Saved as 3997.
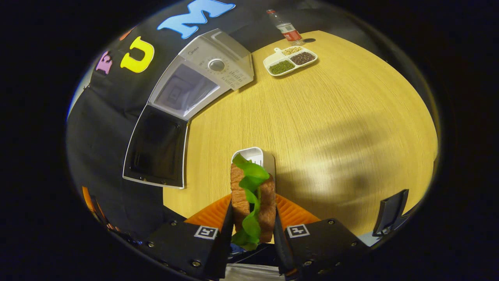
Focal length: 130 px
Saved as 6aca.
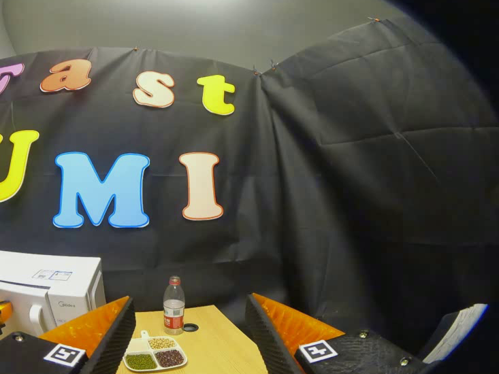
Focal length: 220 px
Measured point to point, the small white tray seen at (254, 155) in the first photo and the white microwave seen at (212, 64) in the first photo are 28.5 cm apart.
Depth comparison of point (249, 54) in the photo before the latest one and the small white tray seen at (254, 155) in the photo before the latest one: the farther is point (249, 54) in the photo before the latest one.
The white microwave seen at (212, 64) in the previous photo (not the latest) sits 25.9 cm from the camera.
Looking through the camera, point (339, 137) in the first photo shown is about 17.2 cm away.
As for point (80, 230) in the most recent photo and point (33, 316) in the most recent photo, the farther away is point (80, 230) in the most recent photo.
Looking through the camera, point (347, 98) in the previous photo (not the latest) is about 17.2 cm away.
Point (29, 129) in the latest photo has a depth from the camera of 47.8 cm.
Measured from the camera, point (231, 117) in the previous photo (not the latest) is 36.1 cm away.
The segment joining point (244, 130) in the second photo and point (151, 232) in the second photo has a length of 66.0 cm.
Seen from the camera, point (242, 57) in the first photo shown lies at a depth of 32.5 cm.
